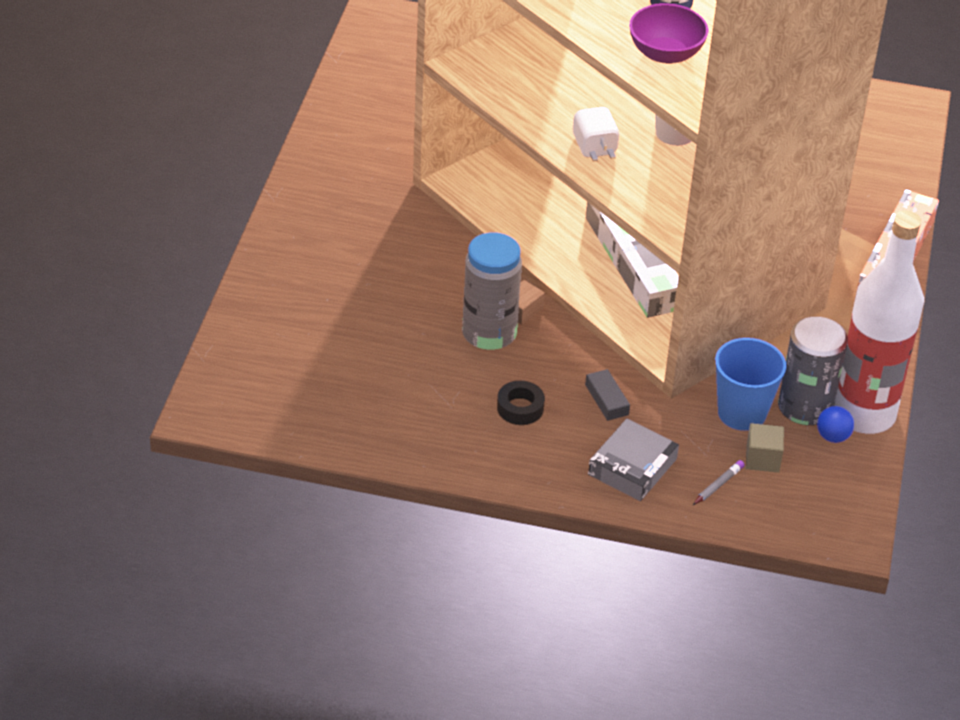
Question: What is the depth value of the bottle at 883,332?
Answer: 263 centimetres

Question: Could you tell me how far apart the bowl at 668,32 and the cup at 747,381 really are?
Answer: 43 centimetres

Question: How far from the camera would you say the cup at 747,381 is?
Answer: 276 centimetres

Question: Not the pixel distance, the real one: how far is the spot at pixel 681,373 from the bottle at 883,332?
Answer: 25 centimetres

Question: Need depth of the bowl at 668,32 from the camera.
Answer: 262 centimetres

